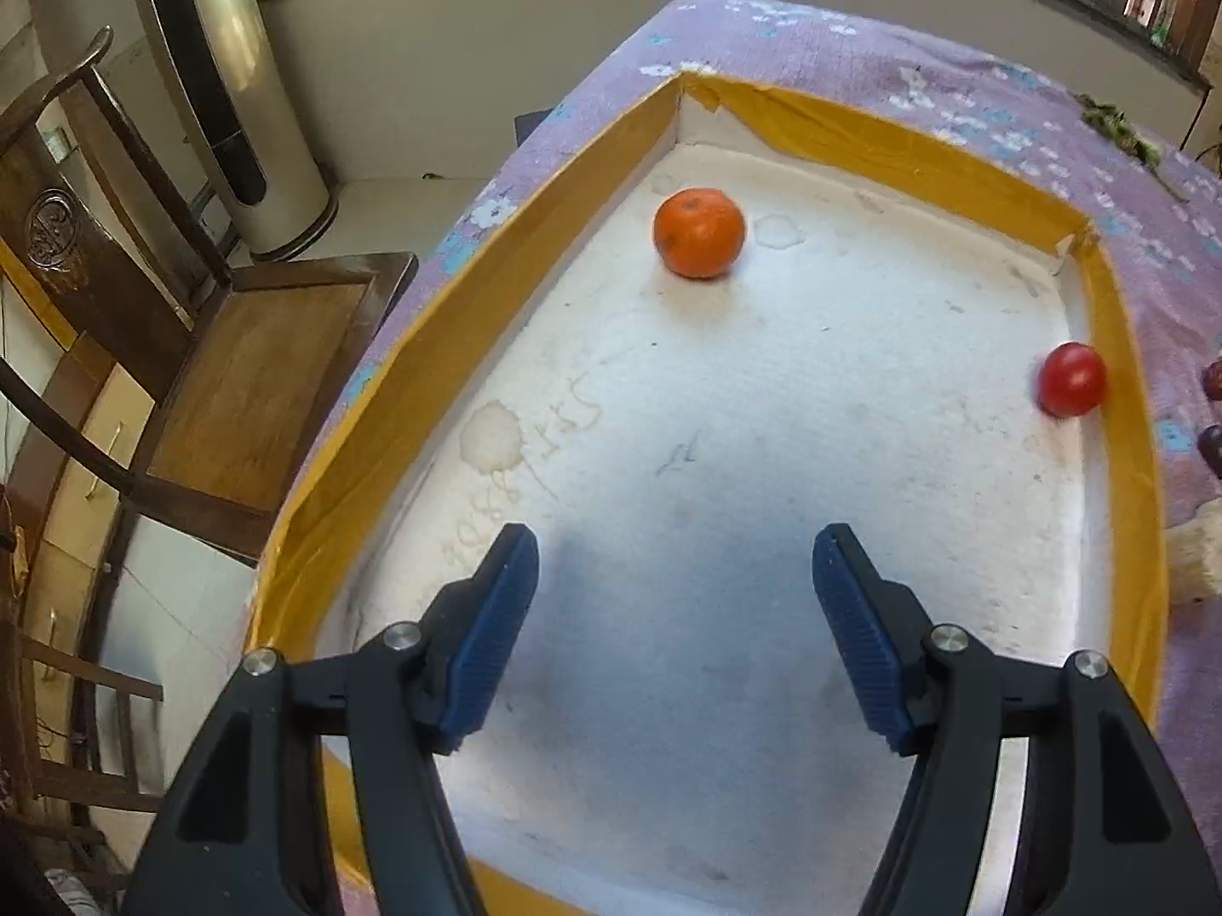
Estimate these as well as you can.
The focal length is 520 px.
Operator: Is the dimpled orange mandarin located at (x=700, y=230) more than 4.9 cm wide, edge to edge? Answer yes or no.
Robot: no
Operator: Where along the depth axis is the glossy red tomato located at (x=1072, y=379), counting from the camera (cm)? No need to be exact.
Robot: roughly 16 cm
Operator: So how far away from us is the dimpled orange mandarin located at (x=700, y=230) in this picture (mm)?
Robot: roughly 181 mm
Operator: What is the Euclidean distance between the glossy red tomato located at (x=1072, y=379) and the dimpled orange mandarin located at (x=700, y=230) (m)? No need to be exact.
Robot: roughly 0.15 m
